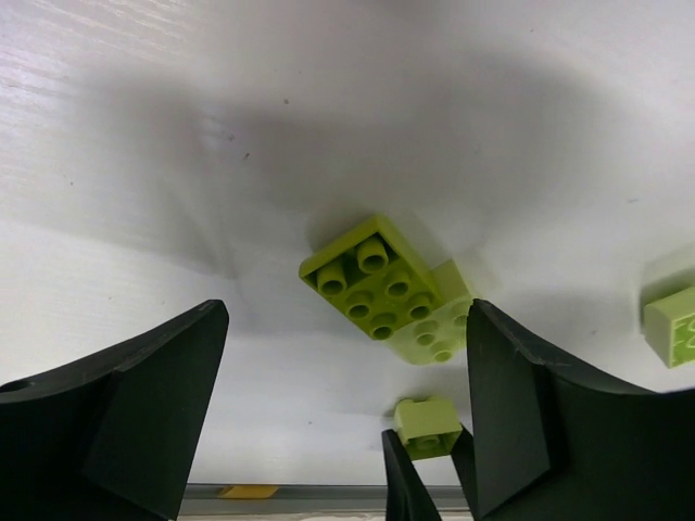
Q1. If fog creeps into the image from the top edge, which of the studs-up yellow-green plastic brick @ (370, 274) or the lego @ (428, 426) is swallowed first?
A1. The studs-up yellow-green plastic brick.

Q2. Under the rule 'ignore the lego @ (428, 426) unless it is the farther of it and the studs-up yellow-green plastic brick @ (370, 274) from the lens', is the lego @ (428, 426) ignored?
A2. No.

